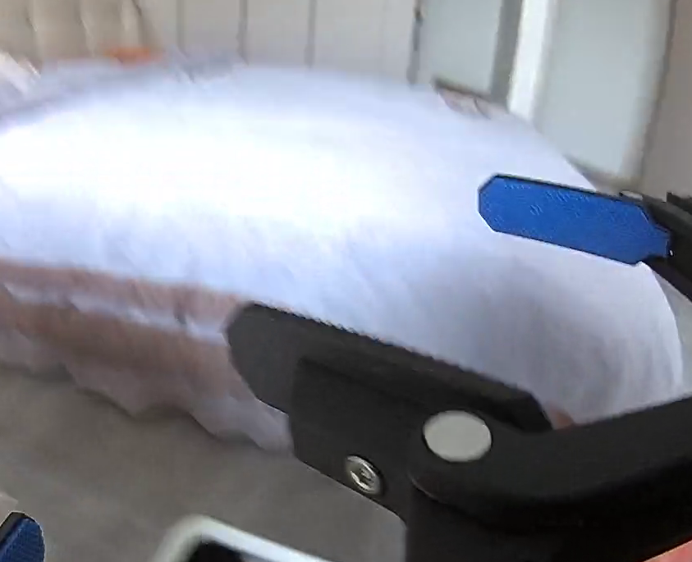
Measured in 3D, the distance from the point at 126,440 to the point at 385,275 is 0.56 m.
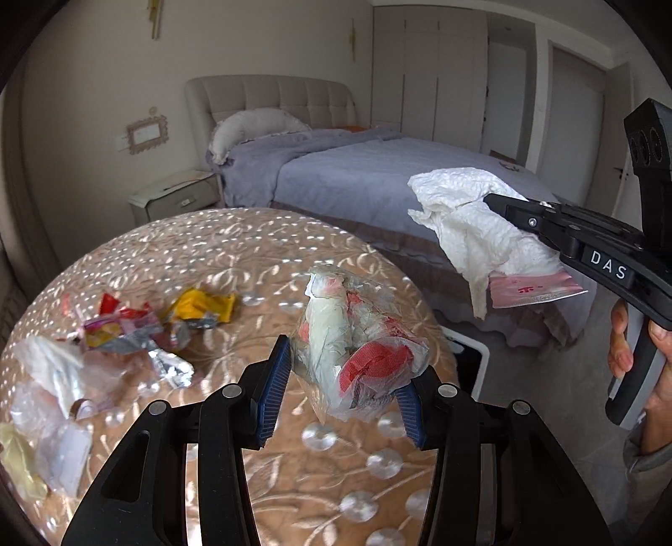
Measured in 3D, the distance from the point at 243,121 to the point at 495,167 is 1.64 m.
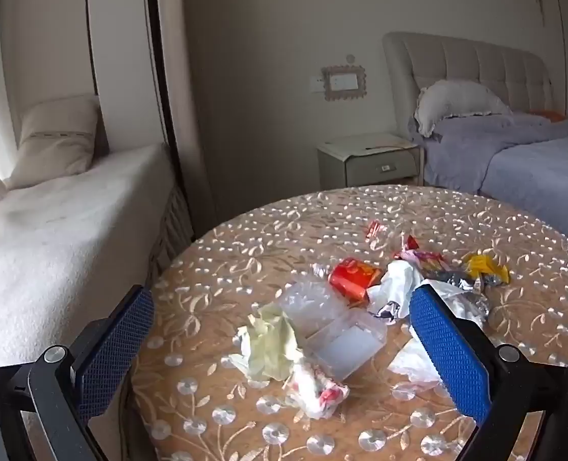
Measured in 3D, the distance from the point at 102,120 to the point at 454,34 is 2.17 m.
